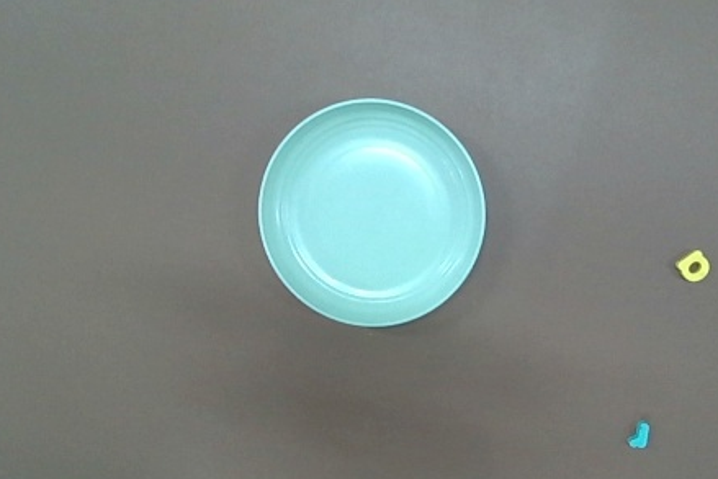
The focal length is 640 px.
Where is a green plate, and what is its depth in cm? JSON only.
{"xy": [372, 213], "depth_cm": 57.0}
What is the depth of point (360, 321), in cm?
57.2
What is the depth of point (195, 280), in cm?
59.5
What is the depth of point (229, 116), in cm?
56.4
